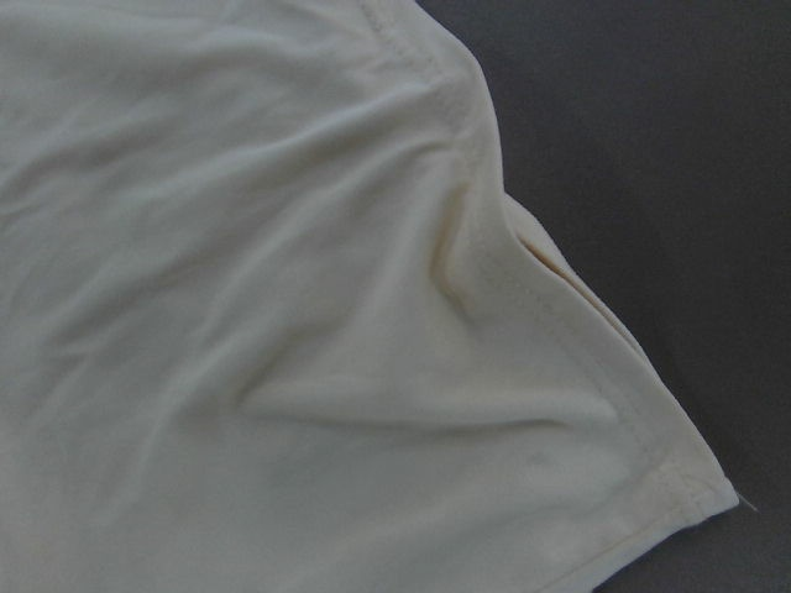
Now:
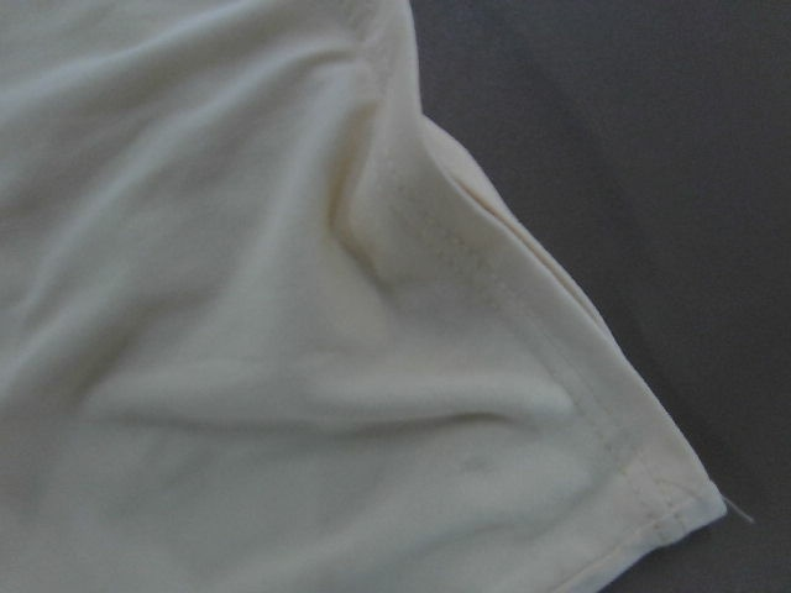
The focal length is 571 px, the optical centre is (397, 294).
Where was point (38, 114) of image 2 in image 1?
[213, 188]
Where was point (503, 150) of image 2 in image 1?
[563, 215]
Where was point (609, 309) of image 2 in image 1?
[646, 341]
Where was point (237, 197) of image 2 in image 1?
[361, 252]
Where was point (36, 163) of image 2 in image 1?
[212, 225]
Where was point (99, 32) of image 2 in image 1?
[258, 127]
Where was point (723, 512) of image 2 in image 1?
[735, 503]
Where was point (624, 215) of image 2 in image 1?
[659, 267]
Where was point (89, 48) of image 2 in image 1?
[251, 139]
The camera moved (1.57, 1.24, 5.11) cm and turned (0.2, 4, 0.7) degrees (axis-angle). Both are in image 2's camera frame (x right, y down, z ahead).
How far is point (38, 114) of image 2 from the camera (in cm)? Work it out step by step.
In image 1: (213, 188)
Lens distortion: small
With the camera's turn undone = (213, 188) rotated by (-0.2, -4, -0.7) degrees = (167, 190)
Parallax in x = 167 - 38 = 129 px
Pixels from centre = 167 - 397 = -230 px
Depth = (focal length * move right - pixels from centre * move ahead) / parallax = (571 * 1.57 - (-230) * 5.11) / 129 = (896.47 - (-1175.3)) / 129 = 2071.77 / 129 = 16.1 cm
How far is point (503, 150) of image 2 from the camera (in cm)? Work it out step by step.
In image 1: (563, 215)
Lens distortion: small
With the camera's turn undone = (563, 215) rotated by (-0.2, -4, -0.7) degrees = (520, 217)
Parallax in y = 217 - 150 = 67 px
Pixels from centre = 217 - 294 = -77 px
Depth = (focal length * move down - pixels from centre * move ahead) / parallax = (571 * 1.24 - (-77) * 5.11) / 67 = (708.04 - (-393.47)) / 67 = 1101.51 / 67 = 16.4 cm
